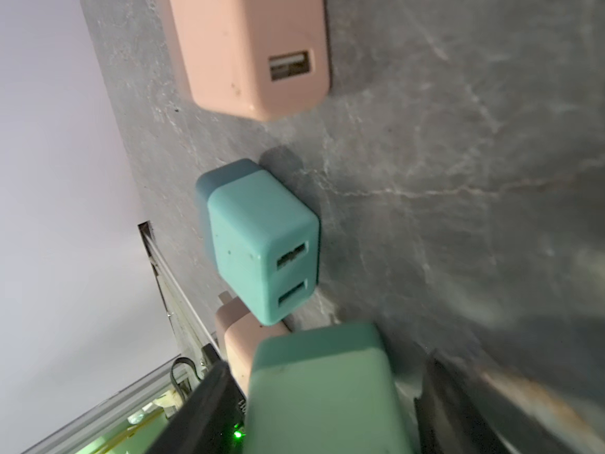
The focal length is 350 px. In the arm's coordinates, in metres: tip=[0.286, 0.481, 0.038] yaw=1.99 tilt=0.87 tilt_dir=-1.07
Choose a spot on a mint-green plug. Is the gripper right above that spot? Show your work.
Mint-green plug: pixel (325, 416)
Going straight down, the gripper lands at: (324, 387)
Error right in the image ≈ 0.007 m
Error up in the image ≈ 0.003 m
Image right, in the arm's axes = (cos(yaw), sin(yaw)) = (cos(1.99), sin(1.99)) = (-0.407, 0.913)
Image up, in the arm's axes = (-sin(yaw), cos(yaw)) = (-0.913, -0.407)
Move = error right × image right + error up × image up = 0.007 × (-0.407, 0.913) + 0.003 × (-0.913, -0.407) = (-0.006, 0.005) m
New position = tip + move = (0.286, 0.481) + (-0.006, 0.005) = (0.280, 0.486) m
Length of the move = √((-0.006)² + 0.005²) = 0.008 m
Lined up (within 0.02 m)? 0.008 < 0.02, so yes
